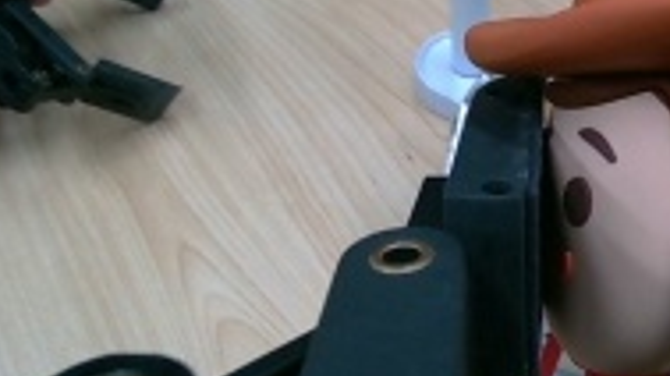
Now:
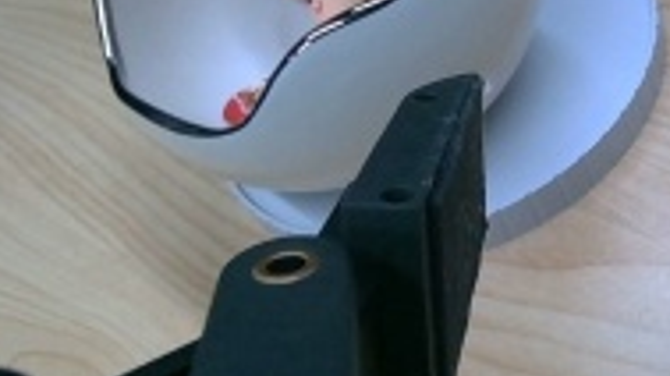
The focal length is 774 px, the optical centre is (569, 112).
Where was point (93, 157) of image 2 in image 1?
[338, 202]
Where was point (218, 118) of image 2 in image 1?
hidden
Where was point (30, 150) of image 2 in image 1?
[282, 167]
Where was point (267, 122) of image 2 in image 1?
hidden
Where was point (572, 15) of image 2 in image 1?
out of view
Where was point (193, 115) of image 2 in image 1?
hidden
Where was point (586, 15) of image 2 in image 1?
out of view
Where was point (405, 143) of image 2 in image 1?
on the gripper
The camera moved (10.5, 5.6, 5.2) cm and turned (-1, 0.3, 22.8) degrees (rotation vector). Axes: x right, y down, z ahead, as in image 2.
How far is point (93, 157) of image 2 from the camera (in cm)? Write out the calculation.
Same point in image 1: (338, 202)
Lens distortion: small
Corrected for the turn = (338, 202) rotated by (1, -0.3, -22.8) degrees = (385, 272)
Parallax in x = 385 - 93 = 292 px
Pixels from centre = 385 - 569 = -184 px
Depth = (focal length * move right - pixels from centre * move ahead) / parallax = (774 * 10.5 - (-184) * 5.2) / 292 = (8127 - (-956.8)) / 292 = 9083.8 / 292 = 31.1 cm
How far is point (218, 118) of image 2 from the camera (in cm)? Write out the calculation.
Same point in image 1: hidden, so can't triangulate
Depth by eye ~ 24.8 cm
